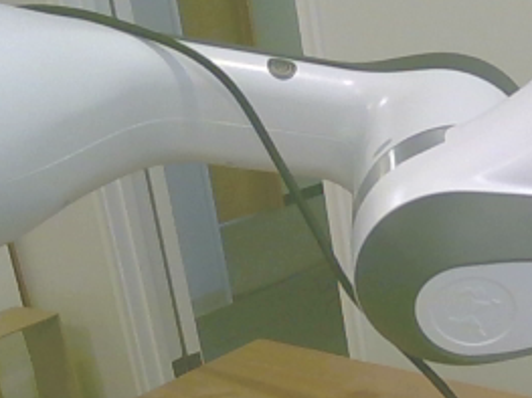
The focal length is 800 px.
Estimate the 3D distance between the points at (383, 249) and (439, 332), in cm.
4.1
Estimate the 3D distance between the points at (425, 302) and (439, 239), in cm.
2.8
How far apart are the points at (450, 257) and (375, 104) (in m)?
0.130
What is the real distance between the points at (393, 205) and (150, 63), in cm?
14.1
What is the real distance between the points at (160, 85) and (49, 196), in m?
0.075
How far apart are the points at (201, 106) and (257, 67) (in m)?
0.033
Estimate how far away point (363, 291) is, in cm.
32.4
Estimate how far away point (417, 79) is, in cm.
39.5
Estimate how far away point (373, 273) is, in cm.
31.5
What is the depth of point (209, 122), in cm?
39.3
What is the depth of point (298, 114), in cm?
40.0
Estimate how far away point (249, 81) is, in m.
0.388
